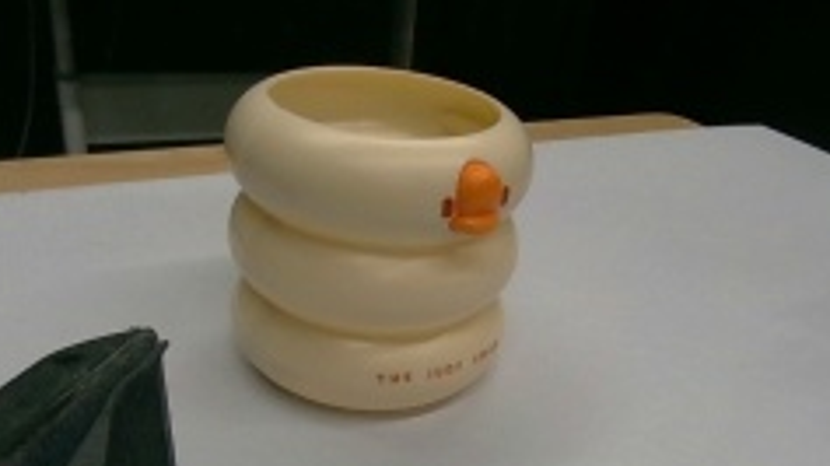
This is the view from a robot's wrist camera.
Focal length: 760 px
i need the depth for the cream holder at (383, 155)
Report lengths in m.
0.219m
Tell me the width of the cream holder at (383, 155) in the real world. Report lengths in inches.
3.7in
